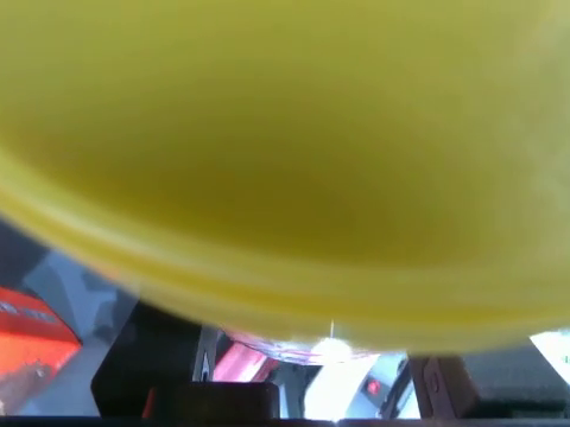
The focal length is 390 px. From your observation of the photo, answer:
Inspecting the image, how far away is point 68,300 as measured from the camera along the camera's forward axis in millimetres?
229

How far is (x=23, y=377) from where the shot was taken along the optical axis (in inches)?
7.36

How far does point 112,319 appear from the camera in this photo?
0.744 ft

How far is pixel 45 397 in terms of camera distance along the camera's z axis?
0.21m

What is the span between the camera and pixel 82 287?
233mm

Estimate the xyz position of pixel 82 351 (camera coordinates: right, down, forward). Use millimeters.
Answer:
(-116, 80, 218)

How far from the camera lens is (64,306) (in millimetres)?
227

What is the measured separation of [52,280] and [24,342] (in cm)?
7.2

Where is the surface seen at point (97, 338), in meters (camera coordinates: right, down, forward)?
(-0.109, 0.073, 0.221)

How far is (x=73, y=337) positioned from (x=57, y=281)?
0.122 feet

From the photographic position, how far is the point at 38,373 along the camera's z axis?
19.7 cm

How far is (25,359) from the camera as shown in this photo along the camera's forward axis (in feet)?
0.58

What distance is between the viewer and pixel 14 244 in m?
0.24

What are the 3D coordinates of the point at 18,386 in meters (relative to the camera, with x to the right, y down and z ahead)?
(-0.134, 0.087, 0.189)
